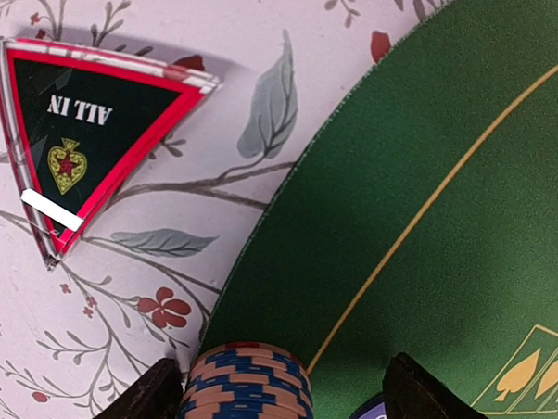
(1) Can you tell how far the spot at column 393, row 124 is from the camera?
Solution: 7.5 centimetres.
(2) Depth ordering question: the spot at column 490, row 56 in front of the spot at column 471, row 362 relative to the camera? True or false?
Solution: True.
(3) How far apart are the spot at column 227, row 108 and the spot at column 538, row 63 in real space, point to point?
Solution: Roughly 10.0 centimetres.
